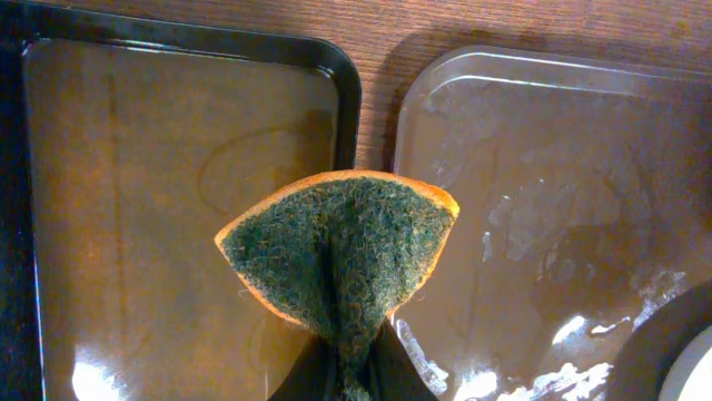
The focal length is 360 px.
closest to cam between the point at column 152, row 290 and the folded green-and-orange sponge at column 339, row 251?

Going with the folded green-and-orange sponge at column 339, row 251.

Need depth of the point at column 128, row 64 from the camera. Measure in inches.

7.9 in from the camera.

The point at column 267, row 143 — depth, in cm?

The depth is 21.6 cm.

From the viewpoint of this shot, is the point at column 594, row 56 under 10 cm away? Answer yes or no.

No

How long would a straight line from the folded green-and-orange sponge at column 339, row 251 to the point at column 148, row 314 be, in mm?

roughly 205 mm

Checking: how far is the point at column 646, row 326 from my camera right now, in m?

Depth: 0.269 m.

